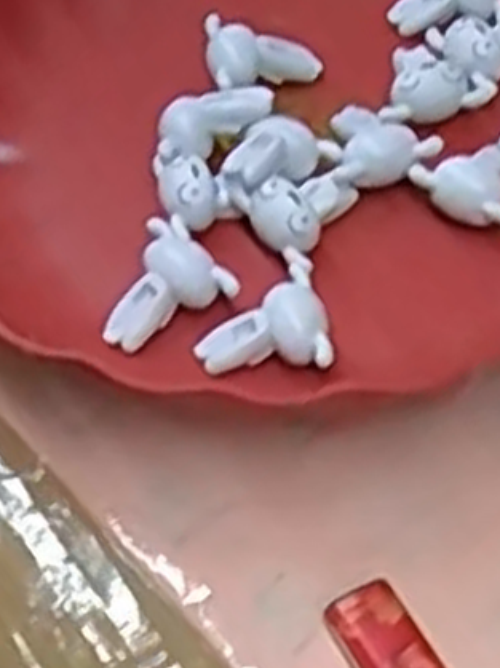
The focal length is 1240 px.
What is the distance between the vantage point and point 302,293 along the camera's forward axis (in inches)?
13.79

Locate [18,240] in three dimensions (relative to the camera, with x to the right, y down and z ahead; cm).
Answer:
(-7.0, -2.8, 38.2)

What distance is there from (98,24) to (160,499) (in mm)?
201

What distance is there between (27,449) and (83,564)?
39 mm

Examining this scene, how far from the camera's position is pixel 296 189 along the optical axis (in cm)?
37.1

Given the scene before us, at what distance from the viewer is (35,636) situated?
12.19 inches

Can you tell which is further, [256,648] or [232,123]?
[232,123]

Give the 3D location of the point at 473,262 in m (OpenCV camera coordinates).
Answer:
(0.067, -0.021, 0.373)

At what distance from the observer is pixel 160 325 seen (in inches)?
14.10

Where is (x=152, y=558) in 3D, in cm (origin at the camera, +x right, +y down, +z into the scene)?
(-2.5, 5.8, 31.8)

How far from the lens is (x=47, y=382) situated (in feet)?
1.154

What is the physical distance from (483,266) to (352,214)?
0.141ft

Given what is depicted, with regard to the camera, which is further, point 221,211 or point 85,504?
point 221,211

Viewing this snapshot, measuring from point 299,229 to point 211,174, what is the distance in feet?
0.114

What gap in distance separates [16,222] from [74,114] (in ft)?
0.199

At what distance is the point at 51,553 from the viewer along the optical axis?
322 millimetres

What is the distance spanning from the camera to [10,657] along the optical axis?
0.310 meters

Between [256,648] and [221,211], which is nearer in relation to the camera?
[256,648]

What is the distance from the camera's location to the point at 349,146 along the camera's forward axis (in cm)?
38.2

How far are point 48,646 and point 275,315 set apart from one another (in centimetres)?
10.7

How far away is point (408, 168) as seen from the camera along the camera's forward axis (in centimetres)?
38.0
